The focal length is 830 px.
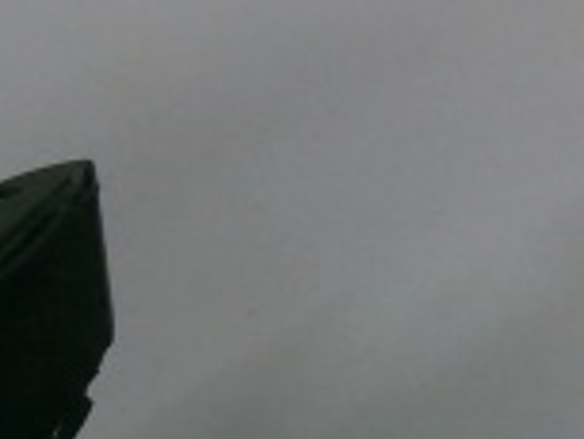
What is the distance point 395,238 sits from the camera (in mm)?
146

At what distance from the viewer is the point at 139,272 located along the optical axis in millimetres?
146

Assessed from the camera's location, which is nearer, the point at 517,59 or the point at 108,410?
the point at 108,410

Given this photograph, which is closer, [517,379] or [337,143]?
[517,379]

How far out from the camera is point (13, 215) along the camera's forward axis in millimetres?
80

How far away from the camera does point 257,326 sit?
0.139m

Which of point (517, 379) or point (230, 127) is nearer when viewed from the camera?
point (517, 379)

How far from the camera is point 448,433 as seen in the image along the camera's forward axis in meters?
0.128

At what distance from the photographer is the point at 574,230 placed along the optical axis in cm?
14.4

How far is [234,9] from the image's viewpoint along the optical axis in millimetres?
176

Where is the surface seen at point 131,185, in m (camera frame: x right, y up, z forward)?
(-0.029, 0.007, 0.155)

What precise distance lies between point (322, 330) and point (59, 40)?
84 millimetres

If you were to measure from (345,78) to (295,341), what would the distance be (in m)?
0.056

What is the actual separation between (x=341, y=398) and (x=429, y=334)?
1.8 cm

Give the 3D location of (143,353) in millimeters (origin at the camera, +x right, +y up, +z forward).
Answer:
(-23, -21, 139)

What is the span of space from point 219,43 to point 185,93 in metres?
0.014

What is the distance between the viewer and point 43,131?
16.2 cm

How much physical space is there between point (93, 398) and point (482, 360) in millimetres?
61

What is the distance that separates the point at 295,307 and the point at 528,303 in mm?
39

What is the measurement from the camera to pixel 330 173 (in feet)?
0.503

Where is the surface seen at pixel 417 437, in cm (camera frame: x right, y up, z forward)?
(2.0, -3.3, 12.8)
